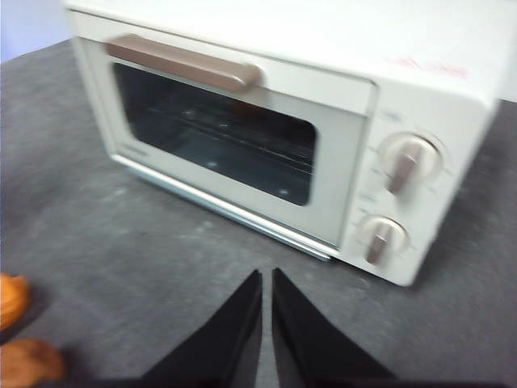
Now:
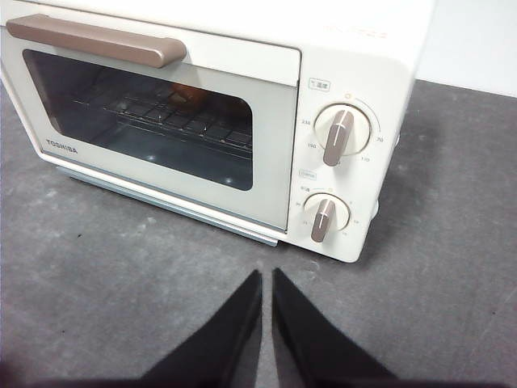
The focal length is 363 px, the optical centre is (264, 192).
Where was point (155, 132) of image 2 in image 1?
[216, 139]
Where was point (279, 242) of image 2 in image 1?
[331, 258]
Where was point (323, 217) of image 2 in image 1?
[379, 239]
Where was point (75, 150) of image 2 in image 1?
[146, 154]
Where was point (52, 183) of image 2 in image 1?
[121, 181]
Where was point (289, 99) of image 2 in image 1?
[357, 126]
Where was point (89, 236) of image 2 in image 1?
[151, 235]
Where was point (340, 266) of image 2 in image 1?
[391, 287]
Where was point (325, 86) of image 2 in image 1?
[395, 117]
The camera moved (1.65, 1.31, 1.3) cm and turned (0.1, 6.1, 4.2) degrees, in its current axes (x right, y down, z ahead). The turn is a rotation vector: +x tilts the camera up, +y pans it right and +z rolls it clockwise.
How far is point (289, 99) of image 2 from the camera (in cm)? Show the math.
In image 1: (357, 126)
Lens distortion: small
With the camera's turn undone = (357, 126) rotated by (-0.1, -6.1, -4.2) degrees = (312, 123)
Parallax in y = 123 - 99 = 24 px
Pixels from centre = 123 - 192 = -69 px
Depth = (focal length * move down - pixels from centre * move ahead) / parallax = (363 * 1.31 - (-69) * 1.3) / 24 = (475.53 - (-89.7)) / 24 = 565.23 / 24 = 23.6 cm
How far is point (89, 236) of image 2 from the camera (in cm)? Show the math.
In image 1: (151, 235)
Lens distortion: small
With the camera's turn undone = (151, 235) rotated by (-0.1, -6.1, -4.2) degrees = (111, 247)
Parallax in x = 111 - 89 = 22 px
Pixels from centre = 111 - 264 = -153 px
Depth = (focal length * move right - pixels from centre * move ahead) / parallax = (363 * 1.65 - (-153) * 1.3) / 22 = (598.95 - (-198.9)) / 22 = 797.85 / 22 = 36.3 cm
